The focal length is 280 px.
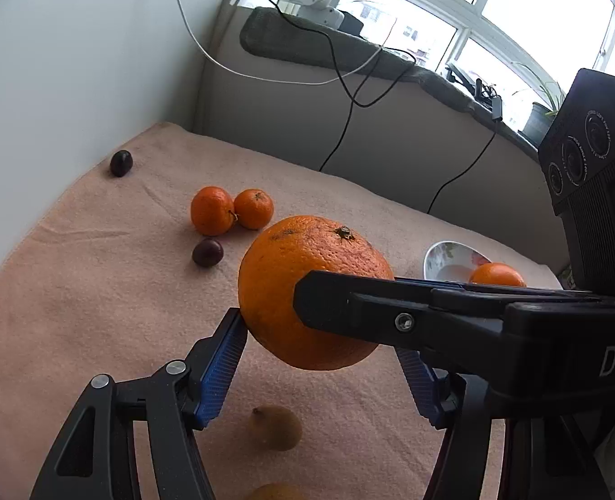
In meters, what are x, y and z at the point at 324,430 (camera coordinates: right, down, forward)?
(0.009, 0.112, 0.146)

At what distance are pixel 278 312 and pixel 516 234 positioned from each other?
732 mm

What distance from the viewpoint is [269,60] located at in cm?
37.9

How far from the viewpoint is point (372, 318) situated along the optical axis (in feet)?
0.23

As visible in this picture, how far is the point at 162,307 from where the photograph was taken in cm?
16.8

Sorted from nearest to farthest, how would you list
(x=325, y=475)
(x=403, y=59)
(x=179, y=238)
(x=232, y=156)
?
1. (x=325, y=475)
2. (x=179, y=238)
3. (x=232, y=156)
4. (x=403, y=59)

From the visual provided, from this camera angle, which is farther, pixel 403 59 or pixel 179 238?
pixel 403 59

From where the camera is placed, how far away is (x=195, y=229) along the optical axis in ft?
0.74

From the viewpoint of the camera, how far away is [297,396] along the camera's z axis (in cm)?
15.8

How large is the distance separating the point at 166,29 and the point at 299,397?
15.54 inches

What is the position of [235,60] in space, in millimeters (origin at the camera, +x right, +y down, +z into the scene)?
(-126, -317, 381)

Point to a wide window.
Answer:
[482,7]

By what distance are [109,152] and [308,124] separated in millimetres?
324

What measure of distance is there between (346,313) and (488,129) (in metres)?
0.54

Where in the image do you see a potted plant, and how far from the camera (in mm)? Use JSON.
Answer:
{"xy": [536, 117], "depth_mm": 461}

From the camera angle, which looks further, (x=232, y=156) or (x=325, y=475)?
(x=232, y=156)

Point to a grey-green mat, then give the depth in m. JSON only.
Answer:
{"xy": [325, 45], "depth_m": 0.355}

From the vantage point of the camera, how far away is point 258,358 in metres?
0.17

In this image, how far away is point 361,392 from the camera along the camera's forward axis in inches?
6.75

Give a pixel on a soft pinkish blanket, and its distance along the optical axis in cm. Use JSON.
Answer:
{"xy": [98, 292], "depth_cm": 15.2}

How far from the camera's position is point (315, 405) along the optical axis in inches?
6.18
